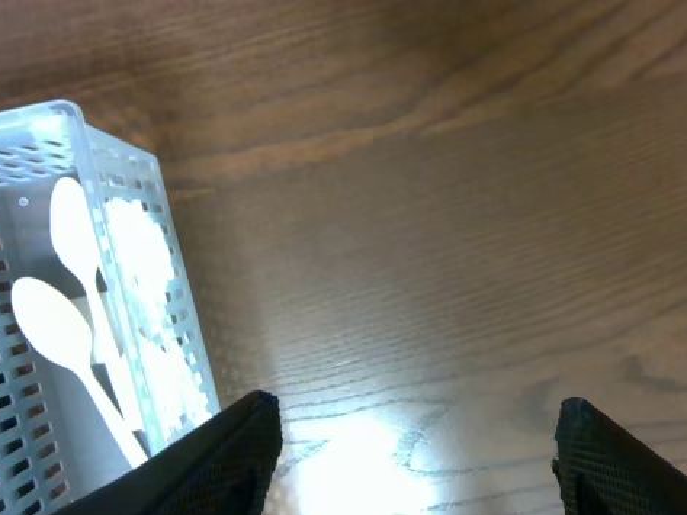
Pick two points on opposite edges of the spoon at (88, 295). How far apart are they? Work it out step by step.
True size: about 14.8 cm
Edges: (58, 181), (117, 402)
Apparent size = sqrt((117 - 58)^2 + (402 - 181)^2) = 229 px
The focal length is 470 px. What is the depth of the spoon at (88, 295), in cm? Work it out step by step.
Distance from the camera = focal length * true size / apparent size = 470 * 14.8 / 229 = 30.4 cm
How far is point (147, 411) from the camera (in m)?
0.221
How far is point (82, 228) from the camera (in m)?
0.296
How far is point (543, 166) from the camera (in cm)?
31.3
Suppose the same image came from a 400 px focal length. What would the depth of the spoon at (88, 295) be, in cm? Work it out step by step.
Distance from the camera = focal length * true size / apparent size = 400 * 14.8 / 229 = 25.9 cm
